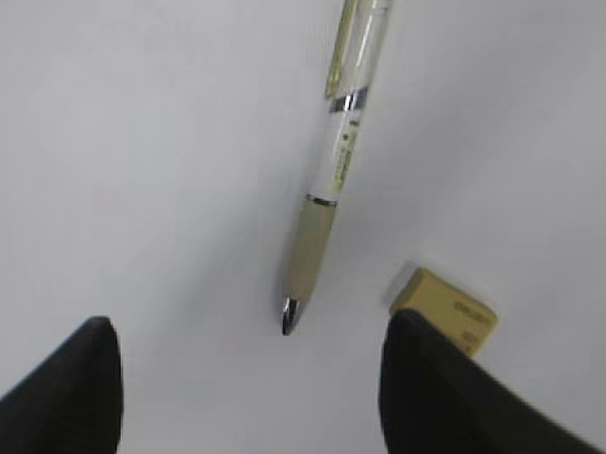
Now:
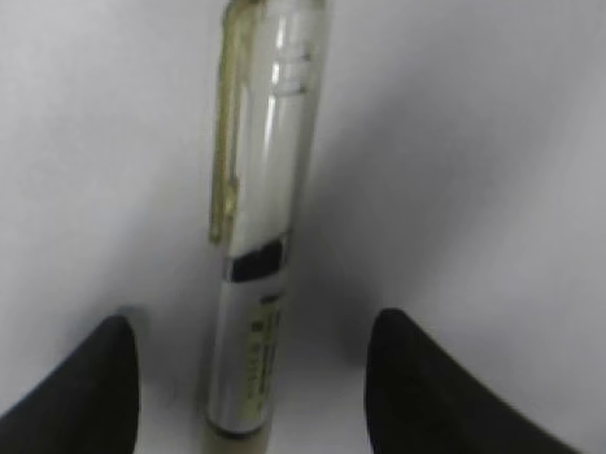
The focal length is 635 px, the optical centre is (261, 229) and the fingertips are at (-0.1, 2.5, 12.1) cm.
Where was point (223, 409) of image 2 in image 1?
[319, 186]
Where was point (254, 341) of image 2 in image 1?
[342, 146]
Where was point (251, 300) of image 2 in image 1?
[344, 121]
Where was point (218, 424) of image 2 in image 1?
[314, 195]
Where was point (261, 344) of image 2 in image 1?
[346, 149]
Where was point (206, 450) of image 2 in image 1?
[305, 212]
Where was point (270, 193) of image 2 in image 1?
[362, 64]
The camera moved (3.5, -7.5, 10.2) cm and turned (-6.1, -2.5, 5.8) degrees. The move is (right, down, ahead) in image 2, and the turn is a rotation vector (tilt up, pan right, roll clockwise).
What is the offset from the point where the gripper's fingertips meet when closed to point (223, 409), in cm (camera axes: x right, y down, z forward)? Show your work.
Match in image 1: (319, 186)
Lens distortion: small
With the camera's turn undone = (319, 186) rotated by (6.1, 2.5, -5.8) degrees = (340, 110)
Disparity in y = 110 - 409 = -299 px
Pixels from centre = 110 - 229 = -119 px
Depth = (focal length * move down - pixels from centre * move ahead) / disparity = (635 * (-7.5) - (-119) * 10.2) / (-299) = (-4762.5 - (-1213.8)) / (-299) = -3548.7 / (-299) = 11.9 cm
Right of the camera = (x - centre x) * depth / focal length = (223 - 261) * 11.9 / 635 = -0.7 cm
Down from the camera = (y - centre y) * depth / focal length = (409 - 229) * 11.9 / 635 = 3.4 cm
Offset = (right, down, depth) - fingertips = (-0.7, 3.4, 11.9) - (-0.1, 2.5, 12.1) = (-0.6, 0.9, -0.2) cm
Between the fingers? yes
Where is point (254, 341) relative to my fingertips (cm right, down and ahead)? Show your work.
Match in image 1: (342, 146)
Lens distortion: small
With the camera's turn undone = (342, 146) rotated by (6.1, 2.5, -5.8) degrees = (360, 66)
Disparity in y = 66 - 341 = -275 px
Pixels from centre = 66 - 229 = -163 px
Depth = (focal length * move down - pixels from centre * move ahead) / disparity = (635 * (-7.5) - (-163) * 10.2) / (-275) = (-4762.5 - (-1662.6)) / (-275) = -3099.9 / (-275) = 11.3 cm
Right of the camera = (x - centre x) * depth / focal length = (254 - 261) * 11.3 / 635 = -0.1 cm
Down from the camera = (y - centre y) * depth / focal length = (341 - 229) * 11.3 / 635 = 2.0 cm
Offset = (right, down, depth) - fingertips = (-0.1, 2.0, 11.3) - (-0.1, 2.5, 12.1) = (0.0, -0.5, -0.8) cm
Between the fingers? yes
